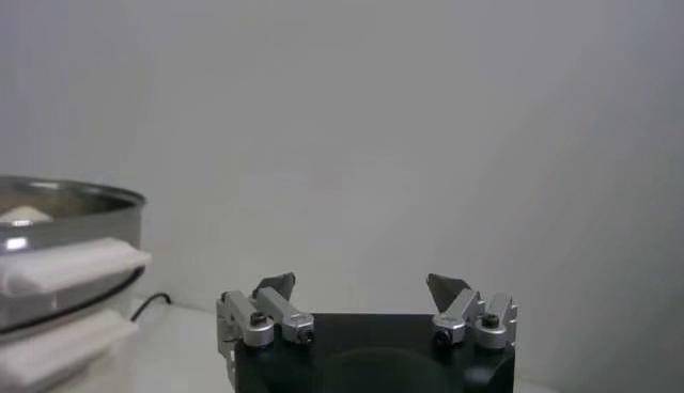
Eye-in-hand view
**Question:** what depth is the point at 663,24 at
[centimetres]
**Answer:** 42 cm.

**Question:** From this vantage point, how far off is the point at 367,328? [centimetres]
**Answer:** Roughly 16 cm from the viewpoint.

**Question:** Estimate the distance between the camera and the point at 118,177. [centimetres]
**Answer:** Around 63 cm.

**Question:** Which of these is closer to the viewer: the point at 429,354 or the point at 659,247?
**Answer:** Pretty sure it's the point at 429,354.

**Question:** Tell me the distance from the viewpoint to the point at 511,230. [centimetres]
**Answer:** Roughly 48 cm.

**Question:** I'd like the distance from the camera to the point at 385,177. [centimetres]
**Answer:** Close to 51 cm.

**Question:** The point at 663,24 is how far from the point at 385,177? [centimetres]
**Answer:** It's about 38 cm.

